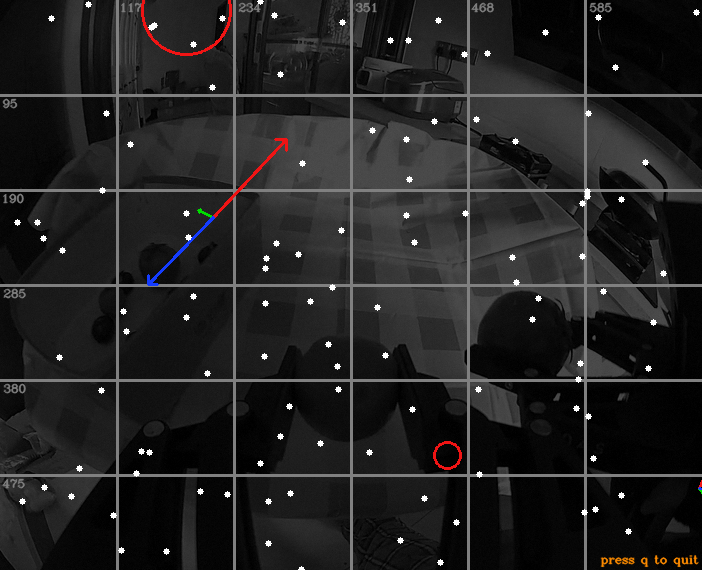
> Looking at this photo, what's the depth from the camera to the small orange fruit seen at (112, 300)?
29.1 centimetres
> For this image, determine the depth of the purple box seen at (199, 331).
28.1 centimetres
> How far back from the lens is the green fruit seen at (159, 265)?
33.2 centimetres
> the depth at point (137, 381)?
18.8 centimetres
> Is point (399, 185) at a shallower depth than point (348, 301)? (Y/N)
N
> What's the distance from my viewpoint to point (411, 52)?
121.6 centimetres
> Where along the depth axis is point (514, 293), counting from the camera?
15.6 centimetres
